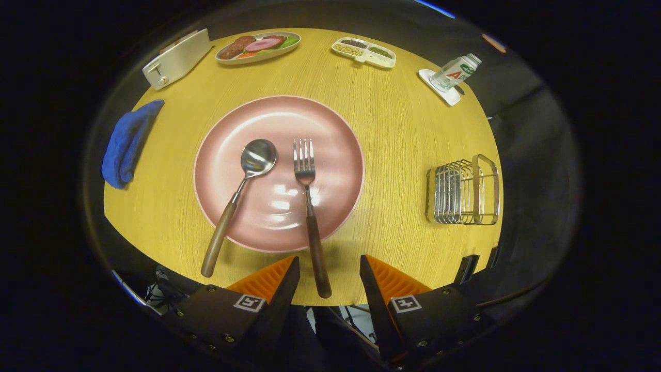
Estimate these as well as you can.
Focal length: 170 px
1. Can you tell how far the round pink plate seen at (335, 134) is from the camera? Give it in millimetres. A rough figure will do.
208 millimetres or so.
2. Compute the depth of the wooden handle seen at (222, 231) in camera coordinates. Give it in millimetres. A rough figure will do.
142 millimetres or so.
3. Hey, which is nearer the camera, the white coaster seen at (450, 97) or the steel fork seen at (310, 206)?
Closer: the steel fork
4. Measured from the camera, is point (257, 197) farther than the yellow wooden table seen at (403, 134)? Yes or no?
No.
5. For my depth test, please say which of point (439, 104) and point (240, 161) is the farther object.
Point (439, 104).
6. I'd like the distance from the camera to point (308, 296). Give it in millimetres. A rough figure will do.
The depth is 190 millimetres.
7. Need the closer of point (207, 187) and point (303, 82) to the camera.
Point (207, 187).
